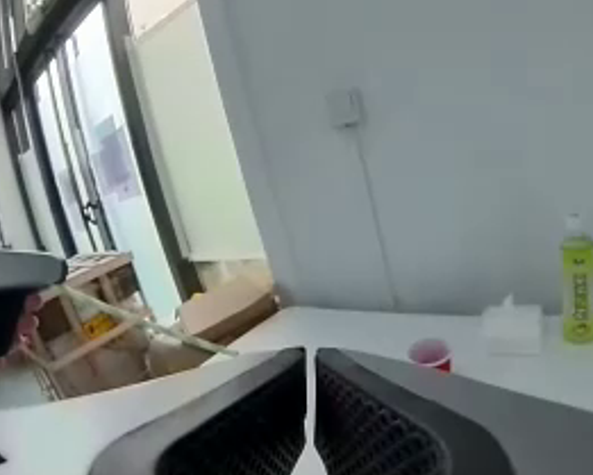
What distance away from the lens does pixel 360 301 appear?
0.936 m

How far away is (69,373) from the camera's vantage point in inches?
50.47

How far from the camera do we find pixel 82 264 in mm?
1509

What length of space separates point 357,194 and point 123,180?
5.108ft

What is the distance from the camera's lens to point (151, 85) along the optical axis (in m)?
1.550

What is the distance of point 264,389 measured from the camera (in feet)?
0.300

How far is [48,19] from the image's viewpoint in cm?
176.2

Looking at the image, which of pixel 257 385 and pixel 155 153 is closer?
pixel 257 385

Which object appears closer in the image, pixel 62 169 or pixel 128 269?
pixel 128 269

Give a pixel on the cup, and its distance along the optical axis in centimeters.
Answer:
(428,355), 51.9 centimeters

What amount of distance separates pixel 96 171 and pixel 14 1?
2104 mm

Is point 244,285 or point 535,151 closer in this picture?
point 535,151

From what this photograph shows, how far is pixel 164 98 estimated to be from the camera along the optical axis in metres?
1.512

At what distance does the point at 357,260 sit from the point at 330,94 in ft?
1.401

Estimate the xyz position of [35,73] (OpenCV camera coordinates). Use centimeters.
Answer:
(-212.1, -122.0, 218.6)

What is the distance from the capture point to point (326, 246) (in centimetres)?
93.3

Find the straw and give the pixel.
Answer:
(169, 330)

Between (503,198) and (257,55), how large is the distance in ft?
2.321

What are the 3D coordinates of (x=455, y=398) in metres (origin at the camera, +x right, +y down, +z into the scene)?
(0.035, 0.038, 0.073)
